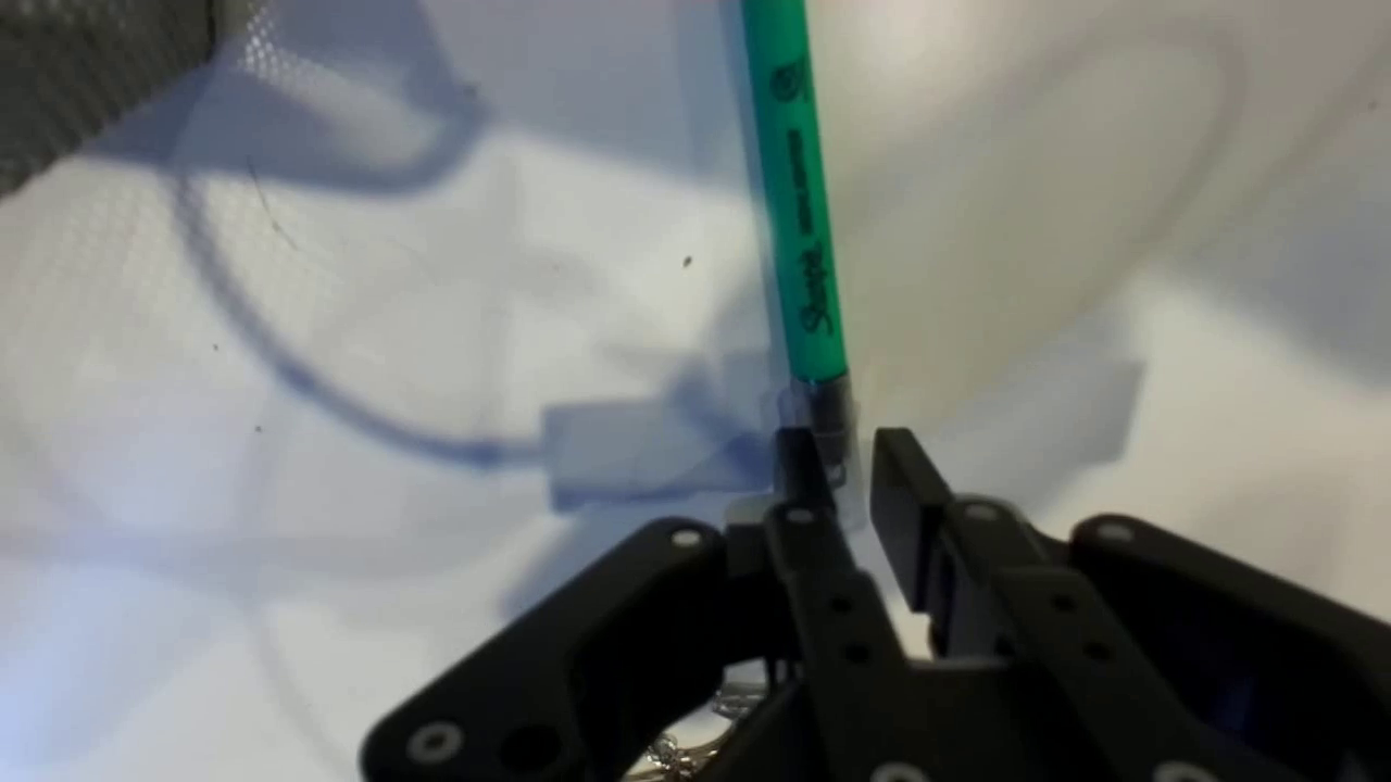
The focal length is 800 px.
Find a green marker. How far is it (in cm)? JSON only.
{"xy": [769, 58], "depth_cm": 13.5}
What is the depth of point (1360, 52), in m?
0.161
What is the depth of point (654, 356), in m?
0.161
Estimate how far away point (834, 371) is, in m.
0.158
